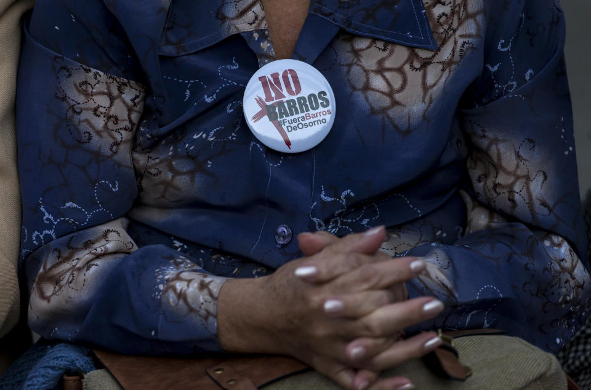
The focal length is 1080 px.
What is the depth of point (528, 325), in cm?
68.4
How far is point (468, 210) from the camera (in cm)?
73.2
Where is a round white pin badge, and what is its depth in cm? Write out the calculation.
Pixel: (289, 105)
Endpoints: (262, 67), (316, 144)
Size in the image = √((316 - 262)² + (144 - 67)²) = 94 px
True size ≈ 5.8 cm
Depth = focal length · true size / size in the image = 1080 · 5.8 / 94 = 66.6 cm
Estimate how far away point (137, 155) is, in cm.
70.1
